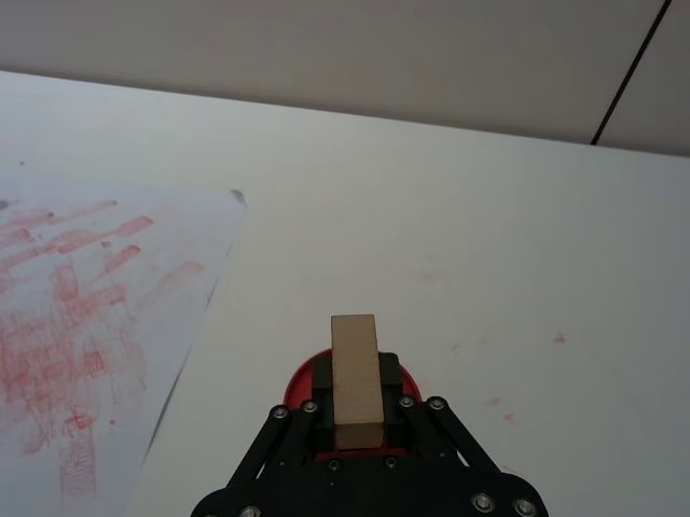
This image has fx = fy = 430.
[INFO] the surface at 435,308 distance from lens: 9.7 in
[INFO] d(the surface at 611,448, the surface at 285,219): 8.9 in
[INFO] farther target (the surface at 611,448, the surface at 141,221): the surface at 141,221
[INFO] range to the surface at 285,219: 11.6 in
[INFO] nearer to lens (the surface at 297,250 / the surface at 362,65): the surface at 297,250
